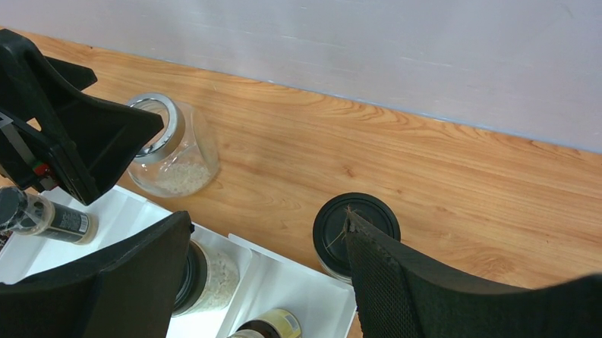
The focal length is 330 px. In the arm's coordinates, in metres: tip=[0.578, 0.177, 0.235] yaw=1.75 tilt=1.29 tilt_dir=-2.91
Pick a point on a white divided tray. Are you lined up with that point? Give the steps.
White divided tray: pixel (281, 284)
Where the gripper would land if lowered vertically: (298, 270)
Gap right in the picture ≈ -0.022 m
Gap up in the picture ≈ -0.008 m
Picture right, in the arm's axes = (cos(yaw), sin(yaw)) = (cos(1.75), sin(1.75)) = (-0.178, 0.984)
Picture up, in the arm's axes = (-sin(yaw), cos(yaw)) = (-0.984, -0.178)
Move = gap right × picture right + gap up × picture up = -0.022 × (-0.178, 0.984) + (-0.008) × (-0.984, -0.178) = (0.012, -0.020) m
Goal = tip + move = (0.578, 0.177) + (0.012, -0.020) = (0.590, 0.157) m
Distance to move = √(0.012² + (-0.020)²) = 0.023 m
Lined up (within 0.02 m)? 0.023 ≥ 0.02, so no
